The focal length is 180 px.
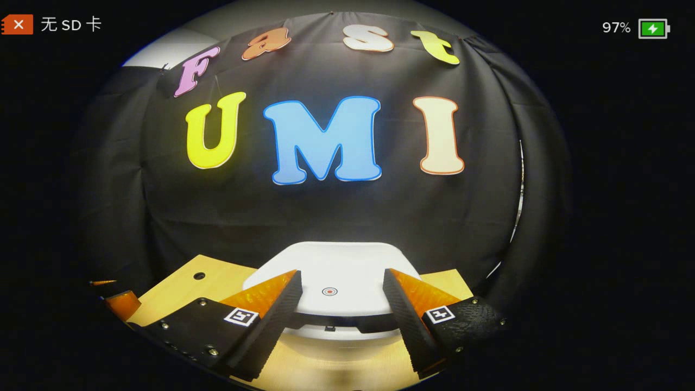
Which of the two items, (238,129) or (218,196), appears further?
(218,196)

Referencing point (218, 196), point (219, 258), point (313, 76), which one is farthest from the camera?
point (219, 258)

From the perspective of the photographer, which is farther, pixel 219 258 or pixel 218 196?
pixel 219 258

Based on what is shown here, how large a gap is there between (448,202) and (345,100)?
1.652 feet

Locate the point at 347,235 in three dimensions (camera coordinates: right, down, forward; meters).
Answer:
(0.008, 0.134, 0.562)

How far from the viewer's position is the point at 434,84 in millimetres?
415

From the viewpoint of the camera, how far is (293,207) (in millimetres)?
532

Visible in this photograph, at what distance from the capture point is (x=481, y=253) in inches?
21.64

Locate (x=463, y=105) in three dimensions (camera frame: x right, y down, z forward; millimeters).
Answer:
(431, -390, 426)

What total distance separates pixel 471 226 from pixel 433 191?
24.5 cm

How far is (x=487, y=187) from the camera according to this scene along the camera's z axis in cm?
49.1

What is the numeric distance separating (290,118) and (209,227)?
565 mm

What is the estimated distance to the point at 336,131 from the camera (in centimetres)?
46.8

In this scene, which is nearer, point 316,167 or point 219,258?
point 316,167

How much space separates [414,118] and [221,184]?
0.693m

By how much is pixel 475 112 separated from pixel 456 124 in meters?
0.135

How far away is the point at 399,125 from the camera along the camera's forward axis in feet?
1.528

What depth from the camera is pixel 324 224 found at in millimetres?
550

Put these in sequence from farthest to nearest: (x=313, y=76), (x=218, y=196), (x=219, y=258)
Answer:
(x=219, y=258)
(x=218, y=196)
(x=313, y=76)

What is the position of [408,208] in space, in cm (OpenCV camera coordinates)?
(20.4, 3.4, 53.7)

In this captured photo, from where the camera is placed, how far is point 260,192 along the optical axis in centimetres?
51.4

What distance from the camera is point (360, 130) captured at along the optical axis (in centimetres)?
46.9

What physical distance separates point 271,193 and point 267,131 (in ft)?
0.736
